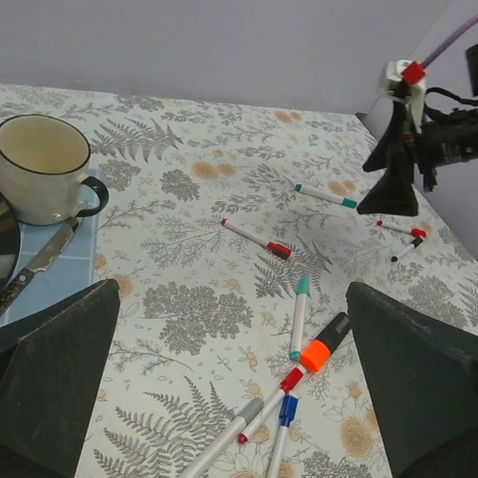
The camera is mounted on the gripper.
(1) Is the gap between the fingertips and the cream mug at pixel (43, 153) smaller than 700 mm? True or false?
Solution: true
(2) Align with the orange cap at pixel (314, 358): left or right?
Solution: right
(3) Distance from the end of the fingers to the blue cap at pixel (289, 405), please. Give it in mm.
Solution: 303
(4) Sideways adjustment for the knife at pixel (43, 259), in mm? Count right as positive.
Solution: -200
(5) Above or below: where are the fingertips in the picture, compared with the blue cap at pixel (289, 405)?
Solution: above
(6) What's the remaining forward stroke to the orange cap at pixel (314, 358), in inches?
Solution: 4.0
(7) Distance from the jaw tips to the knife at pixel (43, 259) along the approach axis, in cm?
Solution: 16.2
